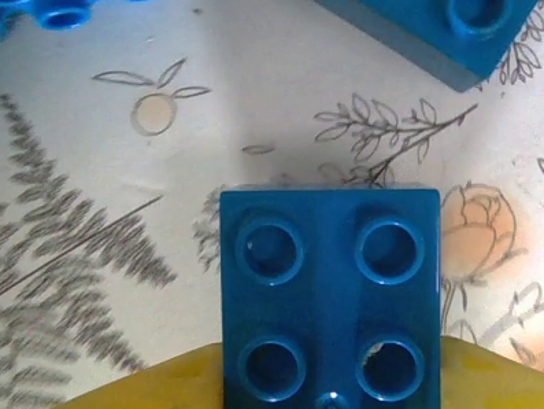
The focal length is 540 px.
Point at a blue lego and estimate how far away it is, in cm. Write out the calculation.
Position in the image: (333, 269)
Edge pixels: (224, 346), (439, 344)
Apparent size = √((439 − 224)² + (346 − 344)²) = 215 px
Actual size ≈ 3.2 cm
Distance from the camera = focal length × actual size / apparent size = 540 × 3.2 / 215 = 8.0 cm
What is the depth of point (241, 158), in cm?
10.3
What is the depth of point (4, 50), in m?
0.105
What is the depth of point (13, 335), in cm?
10.6
